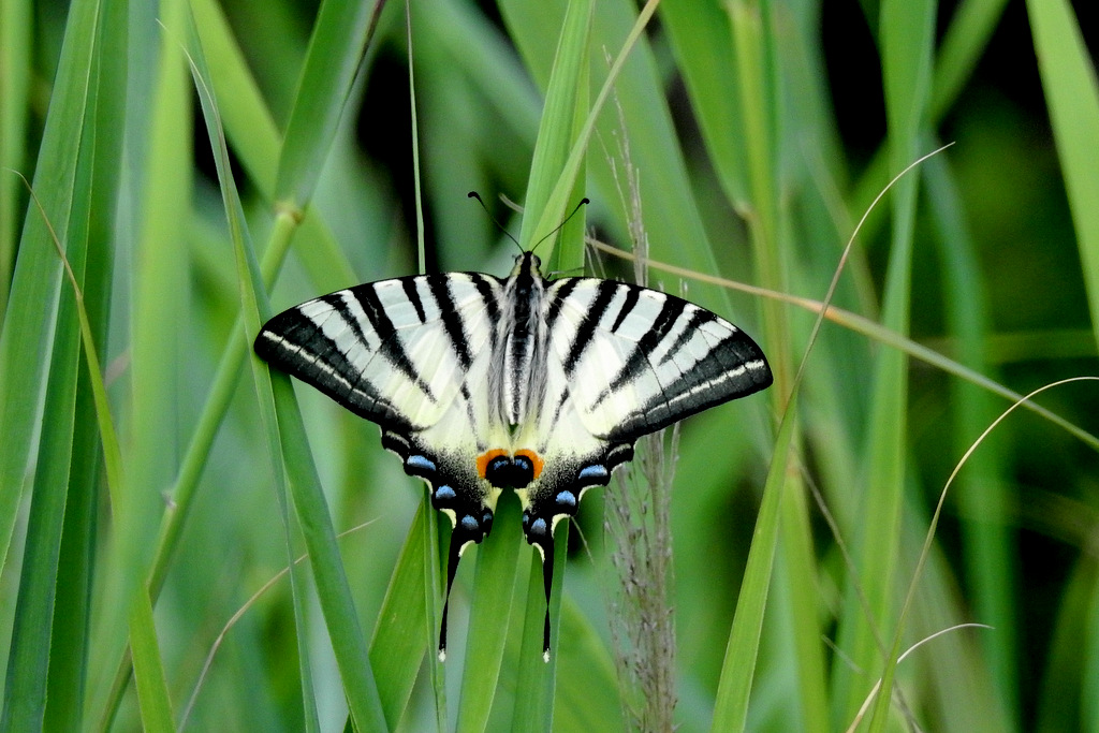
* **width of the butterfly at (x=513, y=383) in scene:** 7.0 cm.
